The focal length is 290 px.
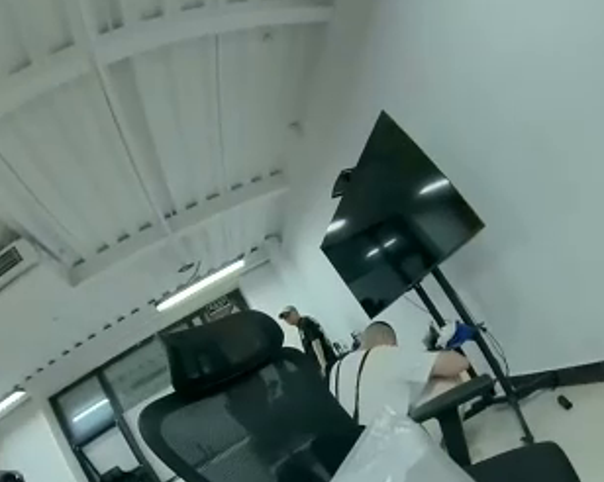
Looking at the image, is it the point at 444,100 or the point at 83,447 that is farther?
the point at 83,447

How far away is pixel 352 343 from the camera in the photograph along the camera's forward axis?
3307 mm

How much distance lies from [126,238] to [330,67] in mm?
2154

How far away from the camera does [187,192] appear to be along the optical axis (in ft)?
8.795

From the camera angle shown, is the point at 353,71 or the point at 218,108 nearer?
the point at 353,71

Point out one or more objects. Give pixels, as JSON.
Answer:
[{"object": "plastic bag", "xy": [383, 447]}]

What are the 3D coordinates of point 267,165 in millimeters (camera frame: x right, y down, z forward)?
(-336, -744, 3013)

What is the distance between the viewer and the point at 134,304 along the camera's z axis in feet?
11.158

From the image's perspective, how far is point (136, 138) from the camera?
197.6 centimetres

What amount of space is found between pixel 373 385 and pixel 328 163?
6.121 ft

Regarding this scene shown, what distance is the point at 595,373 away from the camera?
3.067 ft

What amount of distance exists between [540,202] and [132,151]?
237.2 cm

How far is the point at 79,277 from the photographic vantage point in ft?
7.688

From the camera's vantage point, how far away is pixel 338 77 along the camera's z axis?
2.001 meters

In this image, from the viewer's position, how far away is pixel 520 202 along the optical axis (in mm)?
1200

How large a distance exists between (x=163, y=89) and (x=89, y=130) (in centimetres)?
51.4

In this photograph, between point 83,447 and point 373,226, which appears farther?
point 83,447

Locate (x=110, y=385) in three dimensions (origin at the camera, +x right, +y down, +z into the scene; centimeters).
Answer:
(-253.2, 167.4, 317.9)
